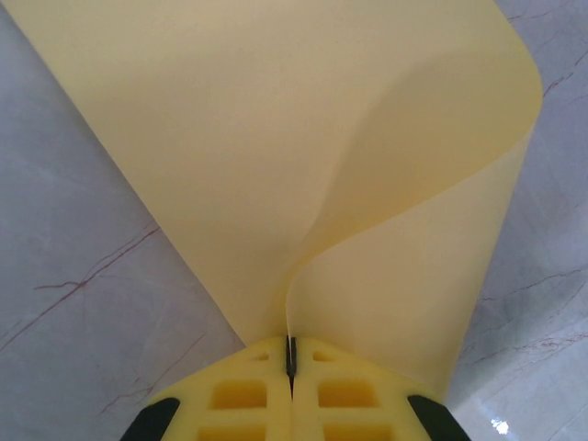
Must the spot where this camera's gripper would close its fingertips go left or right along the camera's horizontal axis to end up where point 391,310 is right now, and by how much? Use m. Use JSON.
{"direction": "right", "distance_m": 0.029}

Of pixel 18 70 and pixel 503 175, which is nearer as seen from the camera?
pixel 18 70

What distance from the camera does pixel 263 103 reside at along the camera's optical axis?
79mm

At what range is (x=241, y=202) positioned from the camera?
3.19 inches

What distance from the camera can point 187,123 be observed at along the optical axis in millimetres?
73

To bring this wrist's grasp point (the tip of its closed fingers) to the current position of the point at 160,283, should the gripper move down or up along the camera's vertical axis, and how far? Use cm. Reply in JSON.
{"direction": "up", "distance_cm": 2.2}

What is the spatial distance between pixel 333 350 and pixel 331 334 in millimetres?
18

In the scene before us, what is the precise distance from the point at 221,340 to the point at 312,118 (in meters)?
0.057

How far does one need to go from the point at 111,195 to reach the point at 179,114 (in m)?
0.021

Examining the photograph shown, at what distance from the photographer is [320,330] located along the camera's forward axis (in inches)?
3.78

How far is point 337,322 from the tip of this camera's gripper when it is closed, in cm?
1.6

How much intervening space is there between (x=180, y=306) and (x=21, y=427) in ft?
0.126

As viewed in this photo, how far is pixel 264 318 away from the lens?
0.089 m

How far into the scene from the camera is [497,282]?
125mm

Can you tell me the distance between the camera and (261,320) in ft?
0.293

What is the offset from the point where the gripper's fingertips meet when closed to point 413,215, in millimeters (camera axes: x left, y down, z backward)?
(-35, -37, -10)

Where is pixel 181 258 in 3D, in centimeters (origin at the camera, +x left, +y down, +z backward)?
(2.4, 0.8, -7.9)

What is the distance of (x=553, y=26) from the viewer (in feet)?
0.369

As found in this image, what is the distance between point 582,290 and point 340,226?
125 millimetres

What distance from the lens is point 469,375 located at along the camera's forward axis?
0.128 meters

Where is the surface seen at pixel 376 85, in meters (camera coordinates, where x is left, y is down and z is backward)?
(-0.022, -0.034, -0.091)

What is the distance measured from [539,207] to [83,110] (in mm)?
142

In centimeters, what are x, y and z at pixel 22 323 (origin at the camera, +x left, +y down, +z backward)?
(5.2, 2.0, -6.9)

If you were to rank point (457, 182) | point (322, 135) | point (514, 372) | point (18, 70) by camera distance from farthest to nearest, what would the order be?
point (514, 372) > point (457, 182) > point (322, 135) > point (18, 70)

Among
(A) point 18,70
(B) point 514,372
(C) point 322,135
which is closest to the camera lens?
(A) point 18,70

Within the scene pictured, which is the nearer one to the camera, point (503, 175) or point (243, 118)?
point (243, 118)
